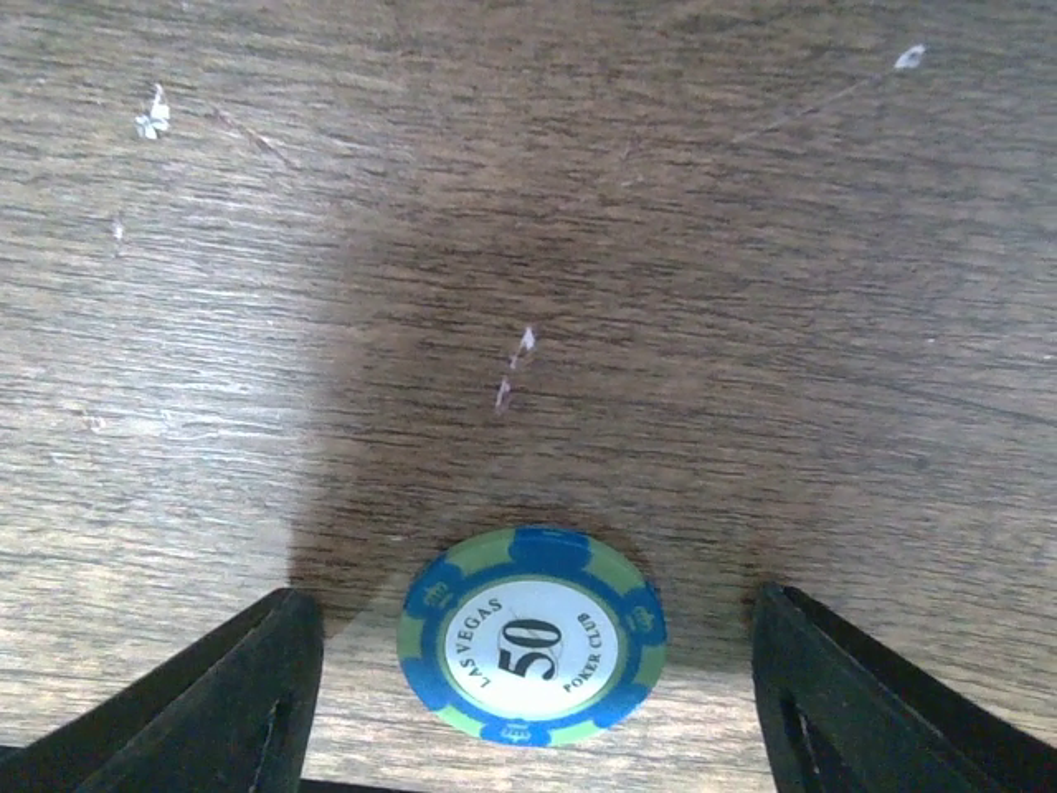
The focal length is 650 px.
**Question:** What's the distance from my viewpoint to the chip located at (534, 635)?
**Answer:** around 9.3 centimetres

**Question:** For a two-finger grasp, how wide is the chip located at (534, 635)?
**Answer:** around 3.9 centimetres

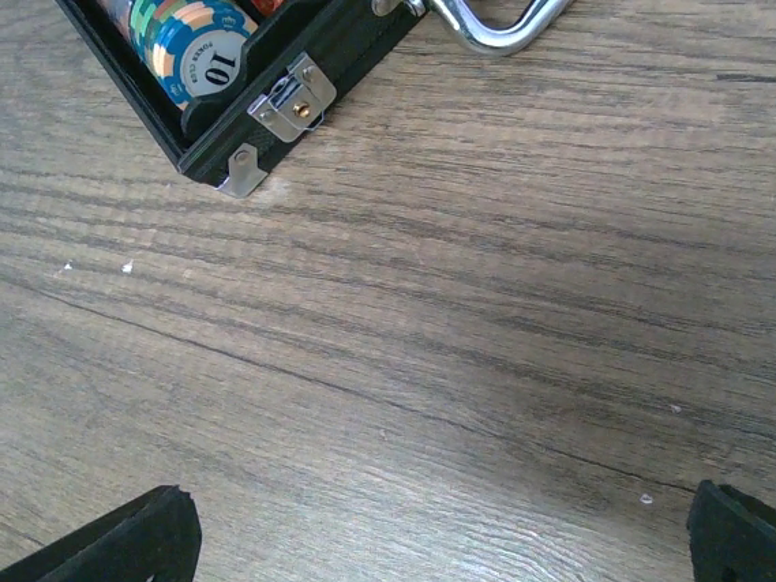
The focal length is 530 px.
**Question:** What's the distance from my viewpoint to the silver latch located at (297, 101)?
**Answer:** around 17.7 centimetres

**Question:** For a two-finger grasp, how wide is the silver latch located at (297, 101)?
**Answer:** around 2.6 centimetres

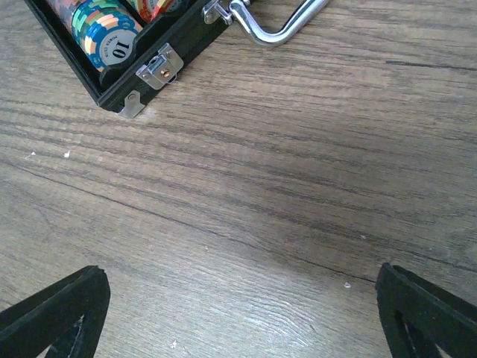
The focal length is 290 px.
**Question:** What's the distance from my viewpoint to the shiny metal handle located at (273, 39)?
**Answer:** around 17.7 centimetres

